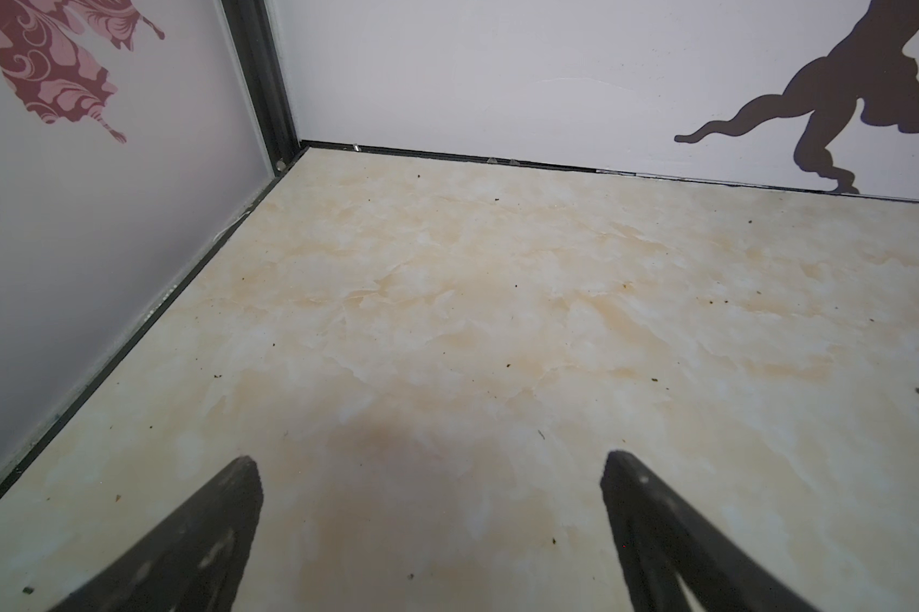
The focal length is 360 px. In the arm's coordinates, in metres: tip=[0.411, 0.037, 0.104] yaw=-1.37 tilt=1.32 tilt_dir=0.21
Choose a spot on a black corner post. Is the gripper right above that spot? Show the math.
Black corner post: at (247, 14)
Where the gripper would land: (427, 575)
Error right in the picture ≈ -0.182 m
Error up in the picture ≈ 0.403 m
Picture right, in the arm's axes = (cos(yaw), sin(yaw)) = (cos(-1.37), sin(-1.37)) = (0.199, -0.980)
Picture up, in the arm's axes = (-sin(yaw), cos(yaw)) = (0.980, 0.199)
Move = error right × picture right + error up × picture up = -0.182 × (0.199, -0.980) + 0.403 × (0.980, 0.199) = (0.359, 0.259) m
Target = tip + move = (0.411, 0.037) + (0.359, 0.259) = (0.770, 0.296) m
Distance to move = √(0.359² + 0.259²) = 0.443 m
Lined up (within 0.02 m)? 0.443 ≥ 0.02, so no
